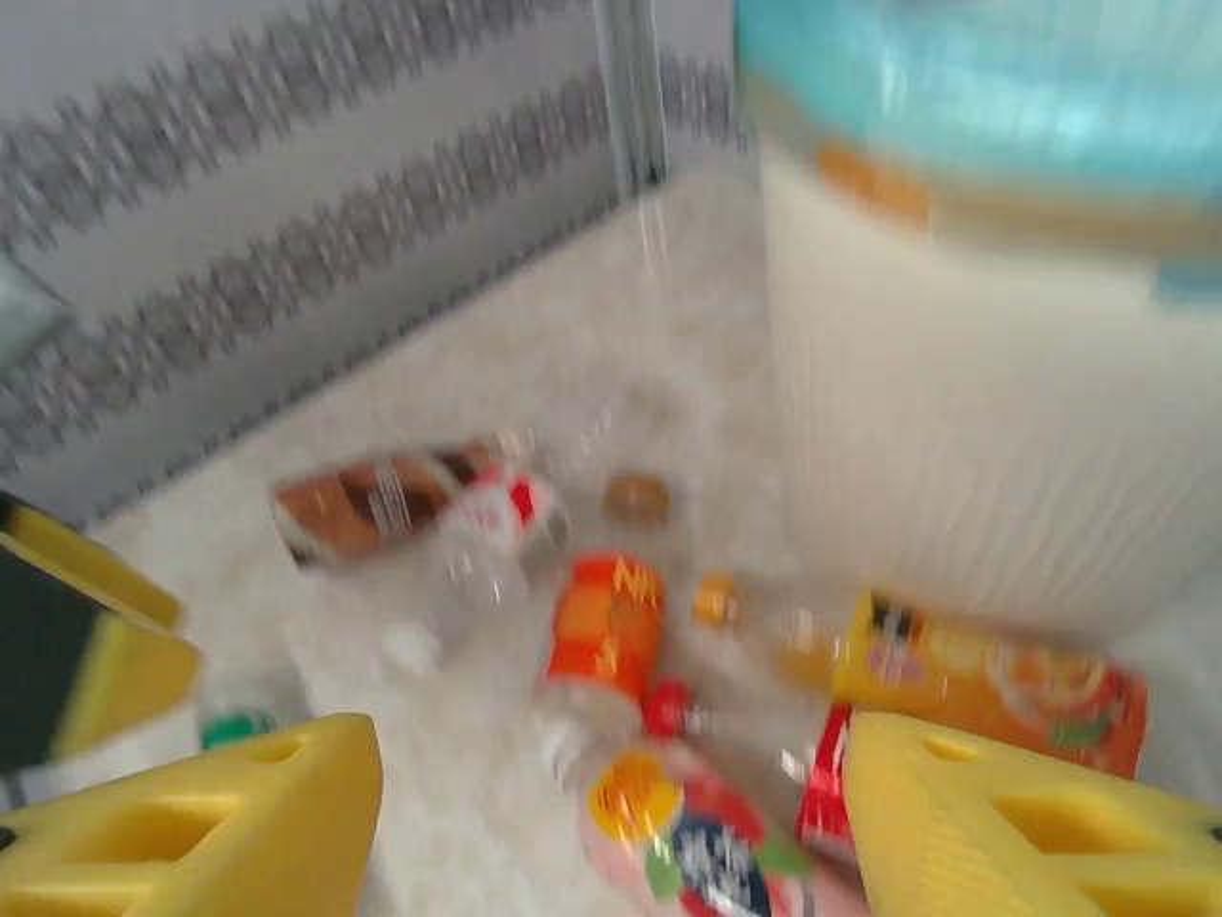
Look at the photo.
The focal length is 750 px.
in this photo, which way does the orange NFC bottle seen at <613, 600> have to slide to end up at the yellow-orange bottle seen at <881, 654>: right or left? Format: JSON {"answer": "right"}
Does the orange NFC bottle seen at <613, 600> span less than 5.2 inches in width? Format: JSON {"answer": true}
